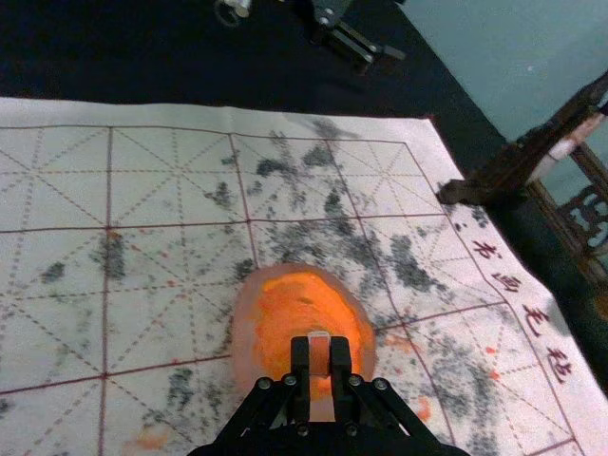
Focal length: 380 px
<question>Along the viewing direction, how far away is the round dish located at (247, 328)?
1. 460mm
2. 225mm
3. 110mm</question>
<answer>2</answer>
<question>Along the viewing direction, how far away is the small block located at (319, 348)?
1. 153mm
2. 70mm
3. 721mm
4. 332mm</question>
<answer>1</answer>
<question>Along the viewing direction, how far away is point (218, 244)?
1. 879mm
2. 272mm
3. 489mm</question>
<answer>2</answer>
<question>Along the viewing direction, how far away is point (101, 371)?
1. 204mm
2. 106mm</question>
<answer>1</answer>
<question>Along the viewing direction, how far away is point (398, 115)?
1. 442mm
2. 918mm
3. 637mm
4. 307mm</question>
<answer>1</answer>
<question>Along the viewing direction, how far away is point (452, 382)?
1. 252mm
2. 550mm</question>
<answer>1</answer>
